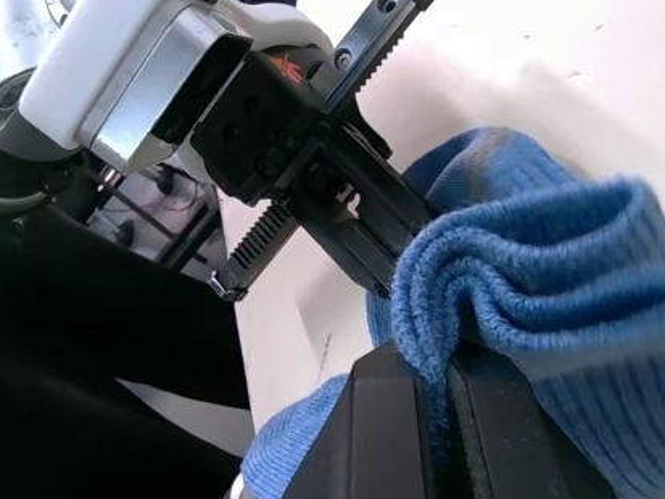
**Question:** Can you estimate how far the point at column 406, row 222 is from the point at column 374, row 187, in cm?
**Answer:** 1.4 centimeters or so.

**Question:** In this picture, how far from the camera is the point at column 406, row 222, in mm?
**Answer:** Somewhere near 178 millimeters.

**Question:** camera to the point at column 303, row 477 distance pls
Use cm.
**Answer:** Roughly 6.6 centimeters from the viewpoint.

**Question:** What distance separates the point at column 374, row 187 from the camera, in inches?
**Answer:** Close to 7.2 inches.

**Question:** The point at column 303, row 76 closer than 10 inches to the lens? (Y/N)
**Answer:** Y

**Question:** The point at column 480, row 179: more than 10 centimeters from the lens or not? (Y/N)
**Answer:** Y

